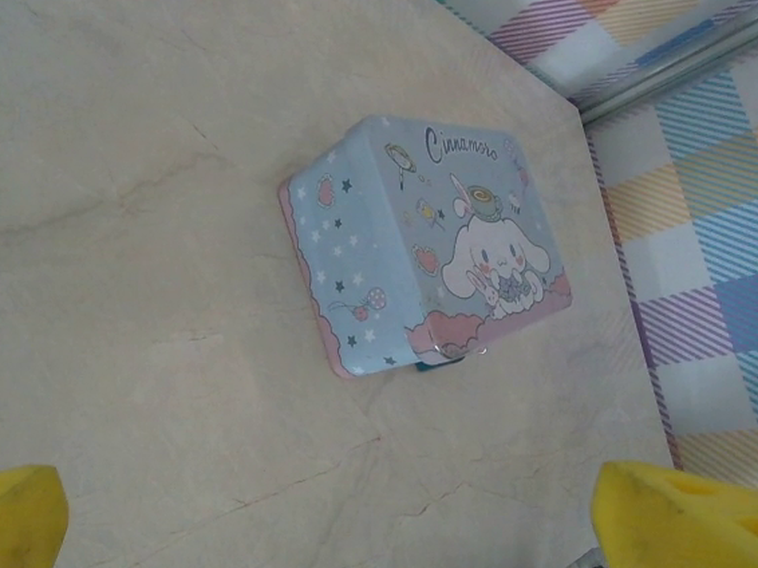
Prompt: Could you estimate how far the tin located at x=431, y=237 is from the camera, in meters? No need to be exact.
Response: 0.27m.

Prompt: Would you mind estimating how wide the tin located at x=431, y=237 is, in meters? No need to be exact.
Response: 0.13m.

